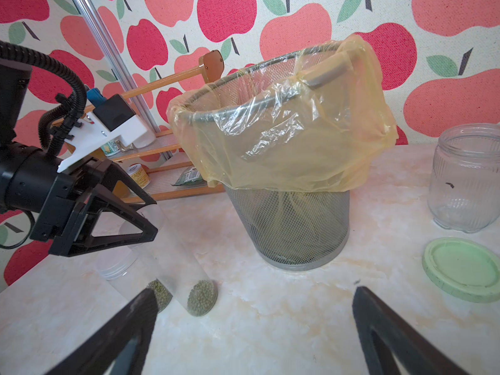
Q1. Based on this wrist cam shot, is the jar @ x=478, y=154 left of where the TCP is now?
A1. no

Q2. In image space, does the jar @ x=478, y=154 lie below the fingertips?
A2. no

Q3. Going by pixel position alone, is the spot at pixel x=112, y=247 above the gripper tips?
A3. yes

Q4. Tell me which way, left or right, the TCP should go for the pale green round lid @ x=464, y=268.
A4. right

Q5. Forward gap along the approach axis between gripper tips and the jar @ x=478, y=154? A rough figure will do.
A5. ~0.18 metres

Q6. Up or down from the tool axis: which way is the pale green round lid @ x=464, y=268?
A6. down

